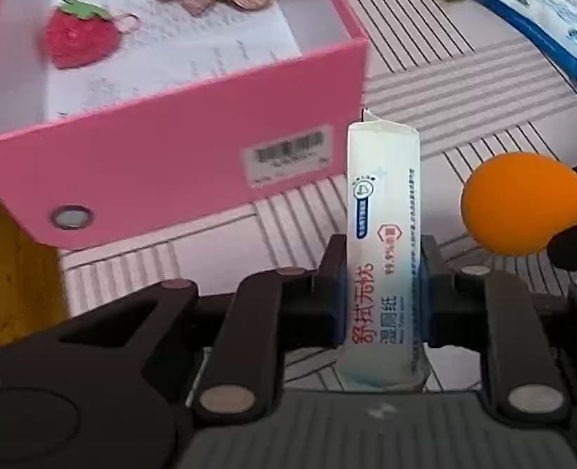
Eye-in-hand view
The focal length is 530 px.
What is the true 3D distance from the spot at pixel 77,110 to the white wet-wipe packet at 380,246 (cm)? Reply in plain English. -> Best guess: 29.5cm.
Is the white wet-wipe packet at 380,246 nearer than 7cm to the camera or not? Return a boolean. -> false
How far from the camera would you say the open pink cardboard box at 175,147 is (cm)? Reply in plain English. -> About 24.9cm.
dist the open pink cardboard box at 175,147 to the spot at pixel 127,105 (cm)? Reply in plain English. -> 3.9cm or so.
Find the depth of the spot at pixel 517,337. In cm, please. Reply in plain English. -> Its depth is about 8.0cm.
